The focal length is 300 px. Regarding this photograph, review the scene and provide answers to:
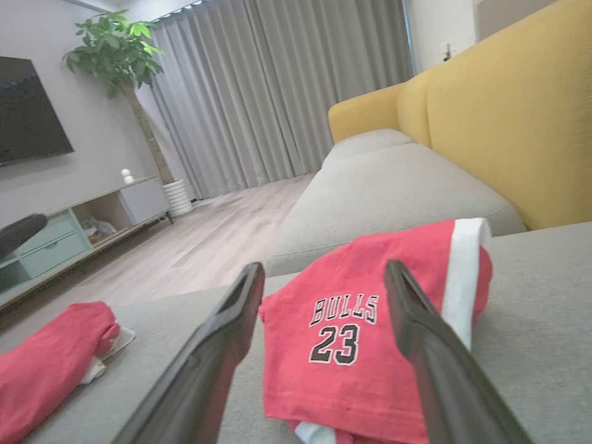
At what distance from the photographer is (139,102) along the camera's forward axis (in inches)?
129.22

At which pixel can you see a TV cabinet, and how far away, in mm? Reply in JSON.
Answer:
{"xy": [79, 234], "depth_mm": 2178}

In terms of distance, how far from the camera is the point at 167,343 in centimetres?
36.1

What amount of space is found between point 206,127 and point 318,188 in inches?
125.54

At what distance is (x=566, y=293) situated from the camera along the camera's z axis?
9.48 inches

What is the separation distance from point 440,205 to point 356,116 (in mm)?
2380

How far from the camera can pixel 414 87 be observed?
1683 millimetres

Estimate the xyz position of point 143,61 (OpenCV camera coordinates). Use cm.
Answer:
(-139.3, -146.9, 299.8)

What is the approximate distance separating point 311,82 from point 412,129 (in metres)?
1.97

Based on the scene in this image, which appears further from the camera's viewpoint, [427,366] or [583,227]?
[583,227]

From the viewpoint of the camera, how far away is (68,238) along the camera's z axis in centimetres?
210.9

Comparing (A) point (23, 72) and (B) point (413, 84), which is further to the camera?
(A) point (23, 72)

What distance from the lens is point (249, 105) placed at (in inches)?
144.35

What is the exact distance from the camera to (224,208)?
10.394 ft

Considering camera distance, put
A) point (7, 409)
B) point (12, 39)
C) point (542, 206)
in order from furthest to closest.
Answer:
point (12, 39) → point (542, 206) → point (7, 409)

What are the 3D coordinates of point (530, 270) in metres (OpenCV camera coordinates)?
(0.241, 0.049, 0.288)

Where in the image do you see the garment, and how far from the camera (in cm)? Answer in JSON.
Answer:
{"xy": [332, 333], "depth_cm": 22.3}

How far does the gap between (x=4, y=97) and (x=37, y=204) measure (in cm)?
73.3

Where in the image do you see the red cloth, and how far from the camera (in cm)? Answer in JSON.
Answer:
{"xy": [30, 383], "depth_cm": 30.6}

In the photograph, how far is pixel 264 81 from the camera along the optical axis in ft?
11.67
